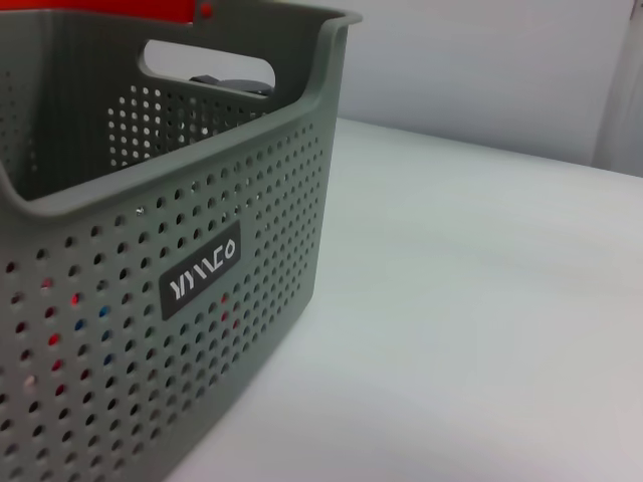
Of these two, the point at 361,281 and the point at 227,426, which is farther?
the point at 361,281

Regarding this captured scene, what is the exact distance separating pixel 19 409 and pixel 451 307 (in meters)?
0.313

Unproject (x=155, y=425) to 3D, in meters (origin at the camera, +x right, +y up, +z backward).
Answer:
(-0.067, -0.075, -0.257)

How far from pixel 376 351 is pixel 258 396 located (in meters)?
0.085

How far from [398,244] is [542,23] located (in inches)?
15.60

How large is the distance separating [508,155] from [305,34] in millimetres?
470

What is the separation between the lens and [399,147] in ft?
2.549

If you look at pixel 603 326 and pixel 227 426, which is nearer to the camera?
pixel 227 426

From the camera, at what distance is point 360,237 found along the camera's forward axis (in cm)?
53.3

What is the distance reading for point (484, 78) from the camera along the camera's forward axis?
2.594 ft

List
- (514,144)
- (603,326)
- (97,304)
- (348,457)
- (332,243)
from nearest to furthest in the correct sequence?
1. (97,304)
2. (348,457)
3. (603,326)
4. (332,243)
5. (514,144)

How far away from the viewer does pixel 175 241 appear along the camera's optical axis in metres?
0.233

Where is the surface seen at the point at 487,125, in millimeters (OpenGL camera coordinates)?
(228, 159, -812)

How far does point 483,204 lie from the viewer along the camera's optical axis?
0.623 metres

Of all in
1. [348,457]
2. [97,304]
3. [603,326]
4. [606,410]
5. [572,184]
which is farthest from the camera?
[572,184]

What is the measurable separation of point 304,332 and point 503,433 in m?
0.135

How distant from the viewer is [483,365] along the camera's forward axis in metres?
0.384

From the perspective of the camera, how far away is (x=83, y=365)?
0.208m

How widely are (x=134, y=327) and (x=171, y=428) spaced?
6.6cm

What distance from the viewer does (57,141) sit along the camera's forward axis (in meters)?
0.464

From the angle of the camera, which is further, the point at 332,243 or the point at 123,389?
the point at 332,243

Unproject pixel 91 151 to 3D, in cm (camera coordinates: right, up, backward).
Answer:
(-17.2, 7.3, -47.6)

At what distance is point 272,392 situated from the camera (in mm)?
346
